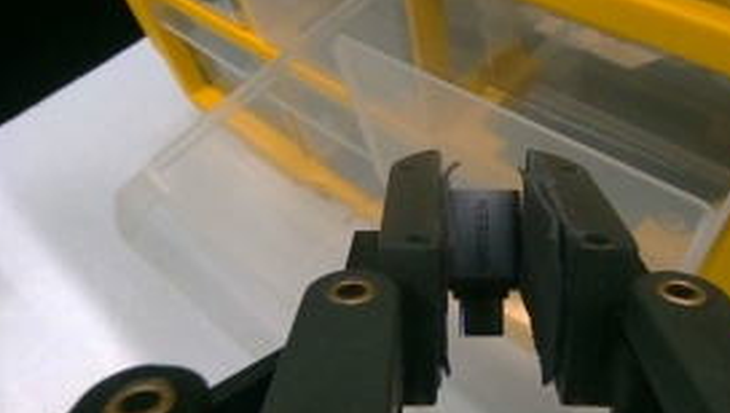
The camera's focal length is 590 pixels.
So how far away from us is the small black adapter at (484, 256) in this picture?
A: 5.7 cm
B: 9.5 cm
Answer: B
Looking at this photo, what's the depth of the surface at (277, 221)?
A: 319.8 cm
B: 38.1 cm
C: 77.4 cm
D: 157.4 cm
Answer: B
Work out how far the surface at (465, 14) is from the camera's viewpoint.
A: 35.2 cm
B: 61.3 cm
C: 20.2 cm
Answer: C
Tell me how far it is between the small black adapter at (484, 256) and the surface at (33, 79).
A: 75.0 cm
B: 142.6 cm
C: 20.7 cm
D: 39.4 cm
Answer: A
